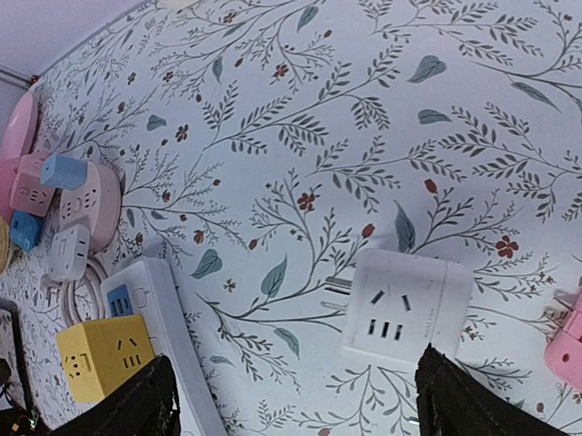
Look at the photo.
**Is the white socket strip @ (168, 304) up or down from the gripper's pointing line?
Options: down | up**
down

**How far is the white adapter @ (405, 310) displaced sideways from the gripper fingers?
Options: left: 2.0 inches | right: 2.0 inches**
right: 2.0 inches

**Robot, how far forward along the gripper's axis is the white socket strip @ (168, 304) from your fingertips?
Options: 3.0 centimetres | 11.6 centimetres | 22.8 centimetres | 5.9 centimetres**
11.6 centimetres

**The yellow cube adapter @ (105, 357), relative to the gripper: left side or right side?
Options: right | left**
left

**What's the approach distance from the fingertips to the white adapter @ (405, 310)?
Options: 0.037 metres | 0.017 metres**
0.037 metres

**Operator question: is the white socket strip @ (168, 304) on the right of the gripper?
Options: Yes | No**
No

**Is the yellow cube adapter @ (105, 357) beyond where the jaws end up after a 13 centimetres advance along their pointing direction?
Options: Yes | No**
No

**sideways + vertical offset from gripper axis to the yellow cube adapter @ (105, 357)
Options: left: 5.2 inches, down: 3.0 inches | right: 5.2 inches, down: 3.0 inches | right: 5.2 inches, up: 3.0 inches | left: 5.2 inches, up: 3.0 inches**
left: 5.2 inches, down: 3.0 inches

